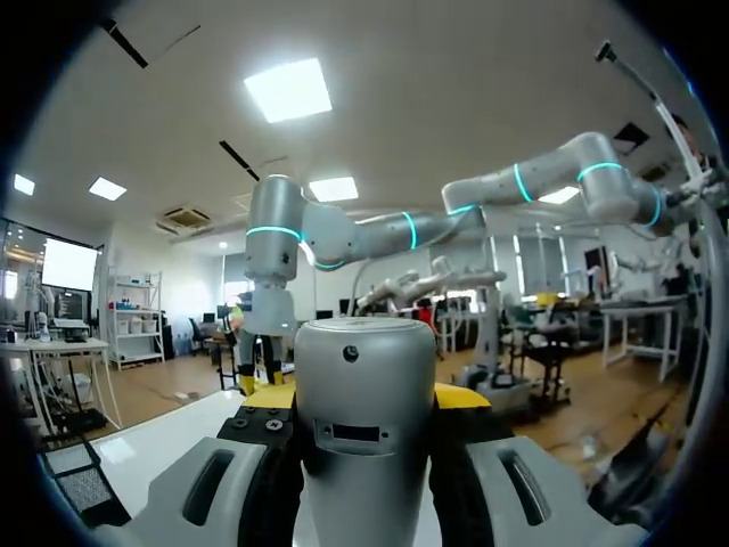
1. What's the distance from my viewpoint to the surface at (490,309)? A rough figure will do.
From where the picture was taken, the surface at (490,309) is about 1.9 m away.
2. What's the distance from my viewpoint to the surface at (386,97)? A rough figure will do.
From where the picture was taken, the surface at (386,97) is about 1.6 m away.
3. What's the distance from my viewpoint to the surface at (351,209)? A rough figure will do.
From where the picture was taken, the surface at (351,209) is about 3.9 m away.
